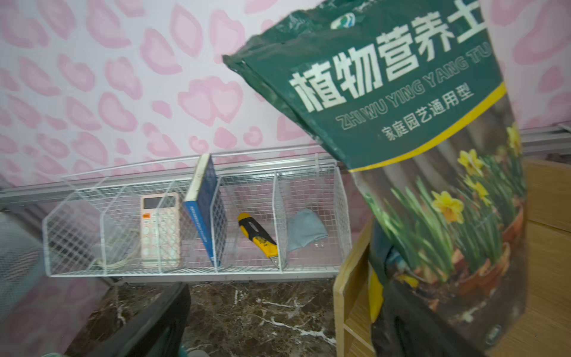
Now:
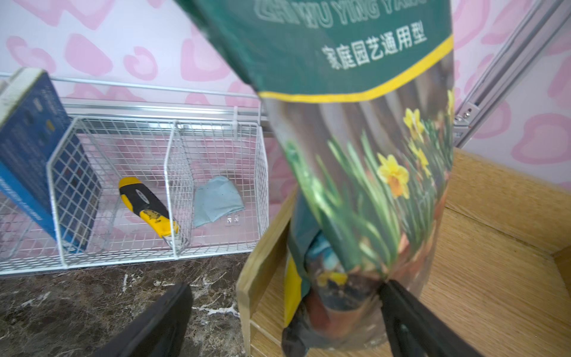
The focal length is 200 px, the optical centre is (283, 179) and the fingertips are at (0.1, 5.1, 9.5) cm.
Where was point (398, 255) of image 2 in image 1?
[453, 265]
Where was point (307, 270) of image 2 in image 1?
[387, 275]
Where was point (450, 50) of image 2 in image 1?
[503, 95]
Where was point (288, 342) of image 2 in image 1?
[377, 343]
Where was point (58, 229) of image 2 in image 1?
[214, 248]
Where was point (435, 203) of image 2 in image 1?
[501, 227]
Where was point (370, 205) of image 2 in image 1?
[425, 228]
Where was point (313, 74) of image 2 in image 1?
[377, 148]
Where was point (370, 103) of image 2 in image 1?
[423, 155]
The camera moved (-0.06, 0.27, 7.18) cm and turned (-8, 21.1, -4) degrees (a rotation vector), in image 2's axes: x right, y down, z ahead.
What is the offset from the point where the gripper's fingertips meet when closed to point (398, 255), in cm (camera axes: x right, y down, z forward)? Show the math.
Same point in image 1: (453, 265)
Lens distortion: small
Without the rotation = (453, 265) rotated by (8, -21.1, 4) degrees = (345, 228)
Disparity in x = 345 - 398 = -53 px
Pixels from centre = 345 - 283 = 62 px
Depth = (focal length * move right - pixels from centre * move ahead) / disparity = (200 * (-0.06) - 62 * 7.18) / (-53) = (-12 - 445.16) / (-53) = -457.16 / (-53) = 8.6 cm
Right of the camera ≈ 5.0 cm
Down from the camera ≈ 3.1 cm
From the fingertips = (right, down, depth) - fingertips = (5.0, 3.1, 8.6) - (0.1, 5.1, 9.5) = (4.9, -2.0, -0.9) cm
Is that point where the fingertips would close? no
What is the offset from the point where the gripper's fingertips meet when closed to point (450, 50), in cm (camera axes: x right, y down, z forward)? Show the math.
Same point in image 1: (503, 95)
Lens distortion: small
Without the rotation = (503, 95) rotated by (8, -21.1, 4) degrees = (395, 98)
Disparity in x = 395 - 450 = -55 px
Pixels from centre = 395 - 283 = 112 px
Depth = (focal length * move right - pixels from centre * move ahead) / disparity = (200 * (-0.06) - 112 * 7.18) / (-55) = (-12 - 804.16) / (-55) = -816.16 / (-55) = 14.8 cm
Right of the camera ≈ 12.4 cm
Down from the camera ≈ -8.9 cm
From the fingertips = (right, down, depth) - fingertips = (12.4, -8.9, 14.8) - (0.1, 5.1, 9.5) = (12.3, -14.0, 5.3) cm
Is that point where the fingertips would close? no
